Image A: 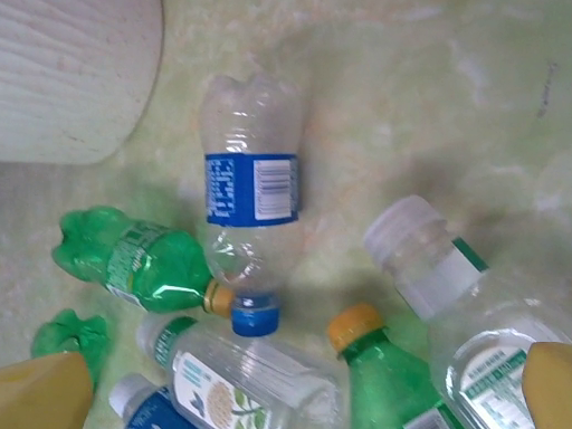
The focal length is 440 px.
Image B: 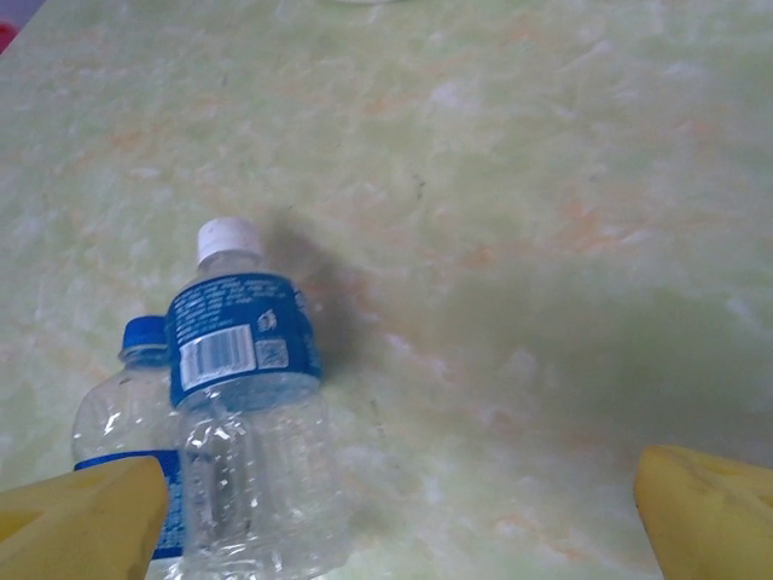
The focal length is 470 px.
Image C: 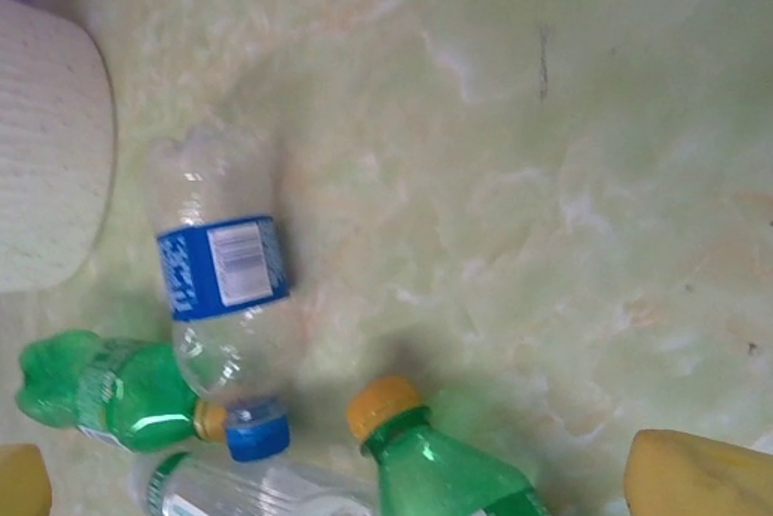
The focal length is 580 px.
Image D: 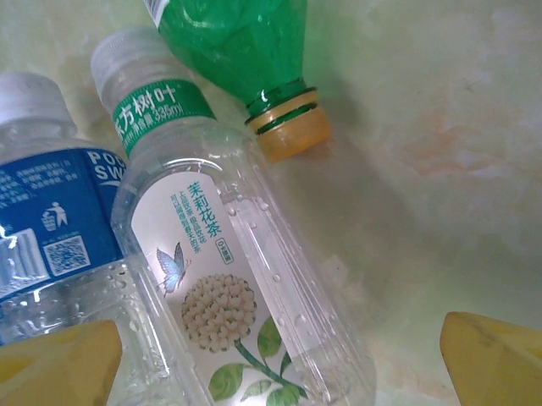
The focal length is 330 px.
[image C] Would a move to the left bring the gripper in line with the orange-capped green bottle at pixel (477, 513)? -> No.
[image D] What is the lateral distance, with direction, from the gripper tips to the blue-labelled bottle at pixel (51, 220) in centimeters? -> 8.0 cm to the left.
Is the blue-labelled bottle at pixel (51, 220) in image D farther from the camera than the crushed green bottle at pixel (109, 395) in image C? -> No.
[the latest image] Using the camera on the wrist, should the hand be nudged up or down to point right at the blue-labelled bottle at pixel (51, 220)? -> Up.
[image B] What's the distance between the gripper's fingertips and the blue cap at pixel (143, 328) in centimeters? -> 18.5 cm.
